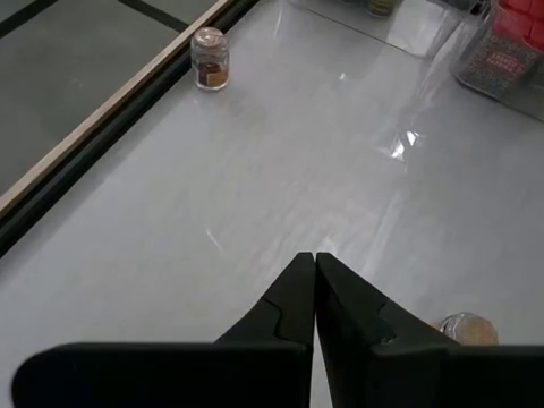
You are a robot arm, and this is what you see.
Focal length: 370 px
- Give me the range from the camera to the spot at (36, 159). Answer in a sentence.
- Seen from the camera, the spot at (36, 159) lies at a depth of 1320 millimetres.
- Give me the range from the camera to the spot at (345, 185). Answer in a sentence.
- Seen from the camera, the spot at (345, 185) lies at a depth of 387 millimetres.
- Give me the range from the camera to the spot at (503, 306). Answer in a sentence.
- Seen from the camera, the spot at (503, 306) lies at a depth of 342 millimetres.
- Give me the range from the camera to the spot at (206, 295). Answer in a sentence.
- Seen from the camera, the spot at (206, 295) lies at a depth of 321 millimetres.
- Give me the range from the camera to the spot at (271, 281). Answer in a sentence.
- Seen from the camera, the spot at (271, 281) lies at a depth of 332 millimetres.
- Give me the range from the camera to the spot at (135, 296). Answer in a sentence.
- Seen from the camera, the spot at (135, 296) lies at a depth of 313 millimetres.
